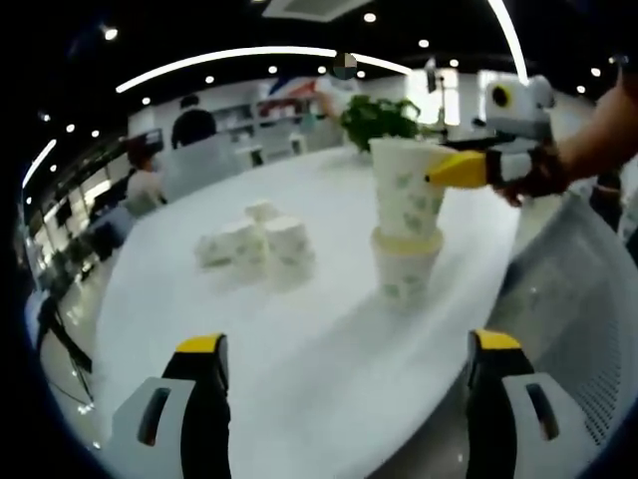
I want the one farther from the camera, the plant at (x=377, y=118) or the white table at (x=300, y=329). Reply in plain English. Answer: Out of the plant at (x=377, y=118) and the white table at (x=300, y=329), the one further from the camera is the plant.
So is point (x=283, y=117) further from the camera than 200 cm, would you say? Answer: yep
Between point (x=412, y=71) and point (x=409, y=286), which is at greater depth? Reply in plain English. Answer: Comparing point (x=409, y=286) and point (x=412, y=71), the more distant object is point (x=412, y=71).
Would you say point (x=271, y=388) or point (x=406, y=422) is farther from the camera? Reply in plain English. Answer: Of point (x=271, y=388) and point (x=406, y=422), the camera is farther from point (x=271, y=388).
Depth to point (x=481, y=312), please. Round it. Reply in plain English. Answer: The distance from the camera to point (x=481, y=312) is 21 cm.
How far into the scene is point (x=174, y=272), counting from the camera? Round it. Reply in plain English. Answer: The depth of point (x=174, y=272) is 32 cm.
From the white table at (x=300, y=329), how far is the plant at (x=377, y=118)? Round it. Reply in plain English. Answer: Going straight from the white table at (x=300, y=329) to the plant at (x=377, y=118) covers 73 cm.
